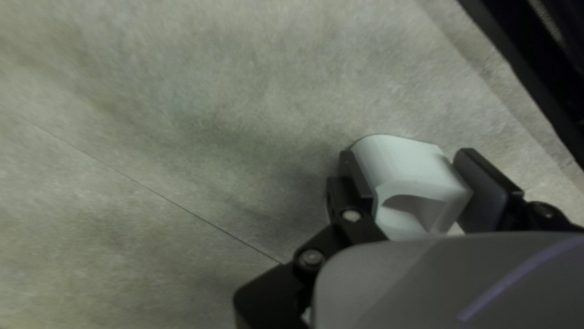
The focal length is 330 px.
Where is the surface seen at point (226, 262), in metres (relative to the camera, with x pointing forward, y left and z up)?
(0.215, 0.042, -0.063)

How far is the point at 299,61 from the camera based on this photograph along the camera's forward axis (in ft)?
0.45

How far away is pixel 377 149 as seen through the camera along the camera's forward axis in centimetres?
15.2

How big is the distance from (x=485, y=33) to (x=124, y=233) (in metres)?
0.21

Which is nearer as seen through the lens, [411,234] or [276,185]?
[411,234]

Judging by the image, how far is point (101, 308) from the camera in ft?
0.81

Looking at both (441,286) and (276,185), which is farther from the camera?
(276,185)

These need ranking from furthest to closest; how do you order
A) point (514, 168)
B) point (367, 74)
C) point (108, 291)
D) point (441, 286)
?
point (108, 291) > point (514, 168) > point (367, 74) > point (441, 286)

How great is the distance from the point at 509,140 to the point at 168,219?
0.19m

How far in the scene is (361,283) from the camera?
72mm

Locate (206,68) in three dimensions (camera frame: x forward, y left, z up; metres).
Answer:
(0.140, 0.036, 0.042)

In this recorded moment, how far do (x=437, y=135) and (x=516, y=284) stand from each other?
10.1 centimetres

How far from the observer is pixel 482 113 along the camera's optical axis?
0.503 ft

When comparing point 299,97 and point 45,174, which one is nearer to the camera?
point 299,97

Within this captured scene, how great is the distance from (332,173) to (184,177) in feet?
0.26

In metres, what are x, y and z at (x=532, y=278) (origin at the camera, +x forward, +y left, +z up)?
(0.071, -0.053, -0.024)

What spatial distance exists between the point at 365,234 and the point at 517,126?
10.9 centimetres

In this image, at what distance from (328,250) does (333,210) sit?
0.03m

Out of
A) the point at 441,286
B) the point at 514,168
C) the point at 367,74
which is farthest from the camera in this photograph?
the point at 514,168

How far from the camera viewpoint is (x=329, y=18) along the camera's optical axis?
0.13 metres

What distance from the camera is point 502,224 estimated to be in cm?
12.3

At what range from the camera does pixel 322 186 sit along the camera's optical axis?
0.584 ft

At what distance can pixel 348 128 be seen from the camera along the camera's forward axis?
0.515 feet
